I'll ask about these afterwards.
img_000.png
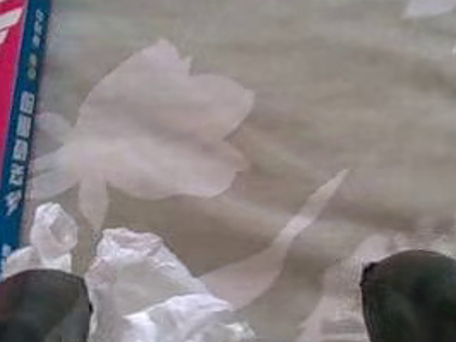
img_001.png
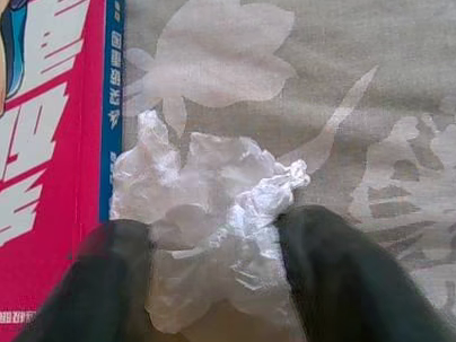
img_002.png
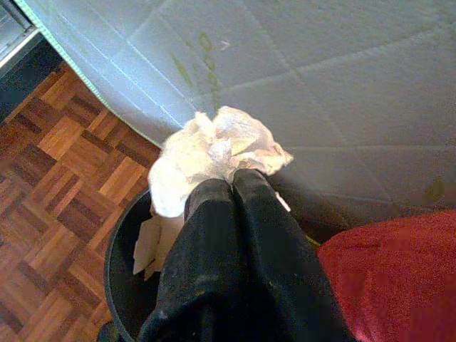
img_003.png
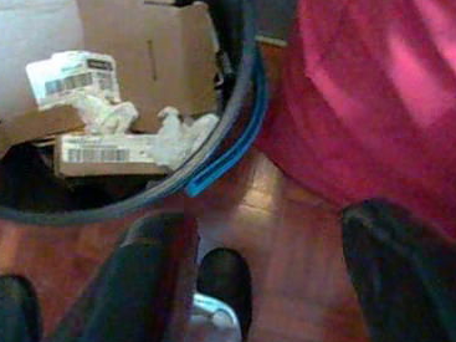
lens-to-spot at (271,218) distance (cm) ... 64
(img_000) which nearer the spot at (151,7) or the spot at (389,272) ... spot at (389,272)
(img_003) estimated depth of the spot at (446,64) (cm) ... 25
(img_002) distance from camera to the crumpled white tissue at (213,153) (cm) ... 11
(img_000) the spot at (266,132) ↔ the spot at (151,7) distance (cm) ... 4
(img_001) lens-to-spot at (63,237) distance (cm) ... 11
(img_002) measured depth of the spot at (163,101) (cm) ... 42
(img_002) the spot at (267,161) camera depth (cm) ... 12
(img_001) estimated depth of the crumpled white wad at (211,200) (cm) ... 10
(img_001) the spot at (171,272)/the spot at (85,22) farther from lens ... spot at (85,22)
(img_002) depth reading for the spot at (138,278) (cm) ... 46
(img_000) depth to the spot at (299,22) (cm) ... 16
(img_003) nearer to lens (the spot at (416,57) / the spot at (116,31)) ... spot at (416,57)
